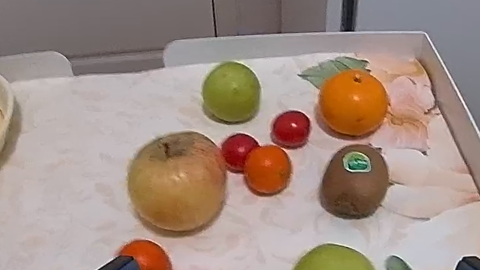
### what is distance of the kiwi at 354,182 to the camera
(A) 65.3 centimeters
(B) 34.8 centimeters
(B) 34.8 centimeters

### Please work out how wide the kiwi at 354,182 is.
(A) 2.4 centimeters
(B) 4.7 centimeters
(B) 4.7 centimeters

